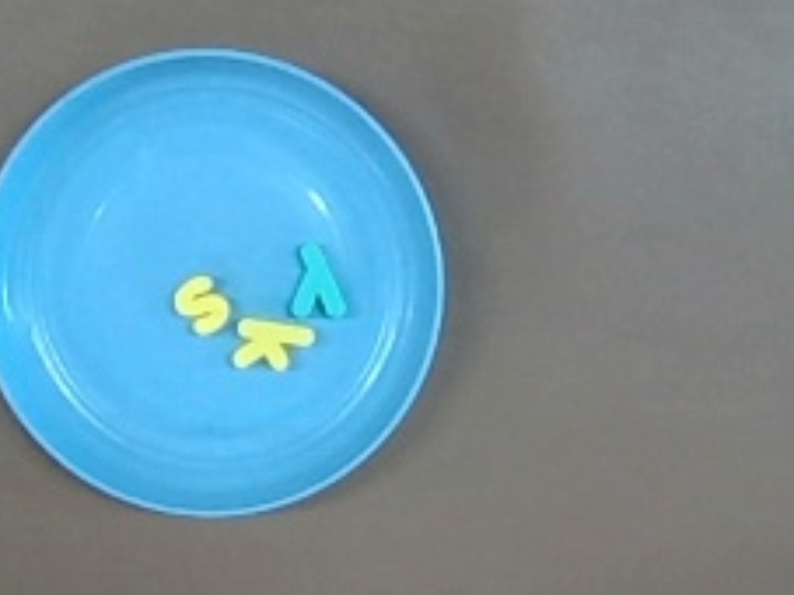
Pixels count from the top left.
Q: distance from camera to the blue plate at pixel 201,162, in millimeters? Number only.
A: 585
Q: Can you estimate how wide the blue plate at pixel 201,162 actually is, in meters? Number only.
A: 0.196
